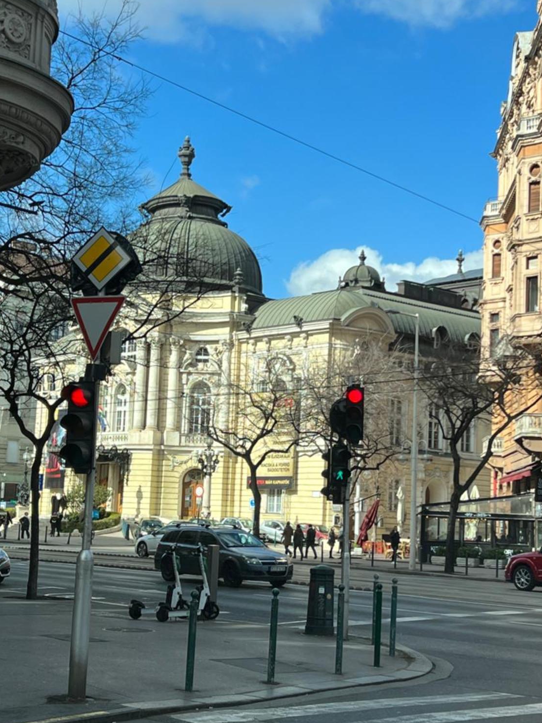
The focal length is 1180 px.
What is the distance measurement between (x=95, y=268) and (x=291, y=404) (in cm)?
4734

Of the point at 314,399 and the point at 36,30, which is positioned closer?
the point at 36,30

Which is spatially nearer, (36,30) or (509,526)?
(36,30)

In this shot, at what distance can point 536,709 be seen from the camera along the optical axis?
11.5m

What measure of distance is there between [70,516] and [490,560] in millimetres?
32372

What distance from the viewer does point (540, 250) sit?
48.9 meters

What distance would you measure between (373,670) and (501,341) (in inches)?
1458

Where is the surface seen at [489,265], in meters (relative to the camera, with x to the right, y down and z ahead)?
(11.44, -5.03, 61.54)

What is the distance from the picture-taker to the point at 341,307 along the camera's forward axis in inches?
2909

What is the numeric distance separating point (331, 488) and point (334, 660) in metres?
3.07

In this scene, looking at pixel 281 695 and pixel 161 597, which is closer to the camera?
pixel 281 695

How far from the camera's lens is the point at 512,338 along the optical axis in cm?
4845

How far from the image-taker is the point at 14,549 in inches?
2047

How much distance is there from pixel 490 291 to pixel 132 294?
1599 inches

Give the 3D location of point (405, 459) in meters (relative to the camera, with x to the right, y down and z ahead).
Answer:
(8.39, 6.15, 73.45)

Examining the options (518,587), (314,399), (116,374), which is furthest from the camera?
(116,374)

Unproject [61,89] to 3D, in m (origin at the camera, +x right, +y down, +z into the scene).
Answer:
(-2.36, -3.06, 13.27)

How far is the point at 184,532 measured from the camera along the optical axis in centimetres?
3217

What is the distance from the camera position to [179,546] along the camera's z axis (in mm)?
30283

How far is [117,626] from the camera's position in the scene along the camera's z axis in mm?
17518

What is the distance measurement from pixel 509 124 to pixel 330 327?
18.4 meters

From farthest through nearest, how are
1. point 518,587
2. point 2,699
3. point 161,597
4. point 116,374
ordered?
point 116,374 > point 518,587 > point 161,597 > point 2,699

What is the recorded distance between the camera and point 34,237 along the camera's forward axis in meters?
18.6
